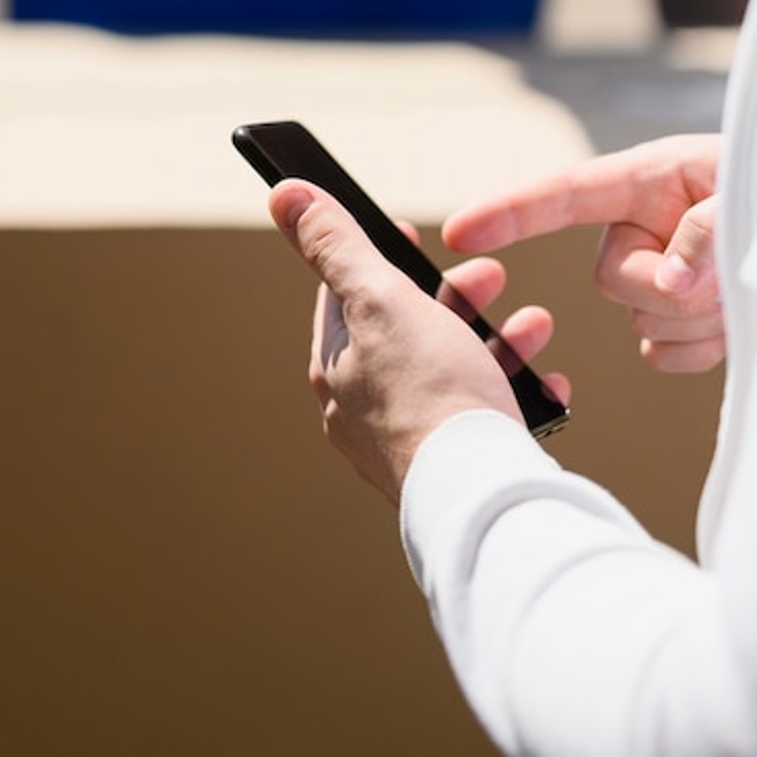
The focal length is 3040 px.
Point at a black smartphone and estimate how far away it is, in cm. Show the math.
Pixel: (395, 244)
Opposite edges: (250, 124), (568, 417)
Apparent size = √((568 − 250)² + (417 − 124)²) = 432 px
True size ≈ 13.8 cm
Depth = focal length × true size ÷ apparent size = 3040 × 13.8 ÷ 432 = 97.1 cm
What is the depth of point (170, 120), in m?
1.181
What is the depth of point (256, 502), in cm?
108.3
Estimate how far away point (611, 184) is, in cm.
99.8
